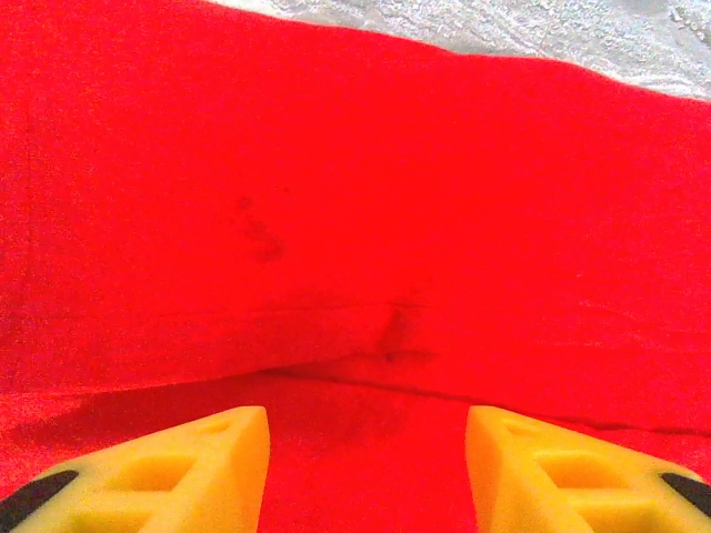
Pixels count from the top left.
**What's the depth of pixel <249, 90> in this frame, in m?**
0.130

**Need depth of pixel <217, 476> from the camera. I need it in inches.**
2.5

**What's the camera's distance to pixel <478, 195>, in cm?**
14.2

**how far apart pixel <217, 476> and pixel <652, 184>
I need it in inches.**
6.6

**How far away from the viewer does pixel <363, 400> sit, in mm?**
132

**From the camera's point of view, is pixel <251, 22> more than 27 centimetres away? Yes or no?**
no

